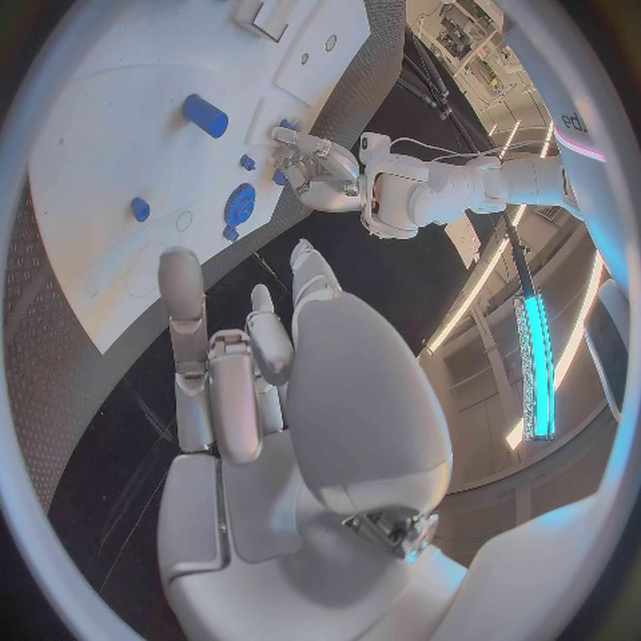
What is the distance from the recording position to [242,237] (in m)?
0.349

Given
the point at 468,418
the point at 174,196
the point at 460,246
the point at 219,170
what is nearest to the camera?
the point at 174,196

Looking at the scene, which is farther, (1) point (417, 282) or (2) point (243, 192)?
(1) point (417, 282)

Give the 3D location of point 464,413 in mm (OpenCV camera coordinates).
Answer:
(2239, 1114, 1997)

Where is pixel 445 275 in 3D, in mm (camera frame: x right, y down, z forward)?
(843, -230, 963)

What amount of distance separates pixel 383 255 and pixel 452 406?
2326 millimetres

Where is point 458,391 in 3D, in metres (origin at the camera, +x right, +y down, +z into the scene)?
(2.094, 0.831, 2.031)

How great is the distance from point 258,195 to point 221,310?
66.5cm

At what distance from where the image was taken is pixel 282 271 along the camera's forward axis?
1.074 meters

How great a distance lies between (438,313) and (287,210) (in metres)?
1.073

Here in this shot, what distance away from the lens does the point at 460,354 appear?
81.83 inches

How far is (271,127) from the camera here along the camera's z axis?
18.1cm

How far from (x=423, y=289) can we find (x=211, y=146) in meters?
1.175

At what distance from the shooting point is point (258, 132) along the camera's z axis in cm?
17.0

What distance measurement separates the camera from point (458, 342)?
82.77 inches

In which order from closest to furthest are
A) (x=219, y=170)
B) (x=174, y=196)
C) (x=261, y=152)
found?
(x=174, y=196), (x=219, y=170), (x=261, y=152)

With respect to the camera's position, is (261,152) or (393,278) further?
(393,278)

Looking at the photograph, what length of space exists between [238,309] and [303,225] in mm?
534

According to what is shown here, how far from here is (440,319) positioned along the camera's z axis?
1.030 meters

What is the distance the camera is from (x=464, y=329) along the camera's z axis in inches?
82.52

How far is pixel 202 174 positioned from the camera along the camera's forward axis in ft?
0.479

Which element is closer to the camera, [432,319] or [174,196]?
[174,196]

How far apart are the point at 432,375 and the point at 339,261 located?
1875 mm
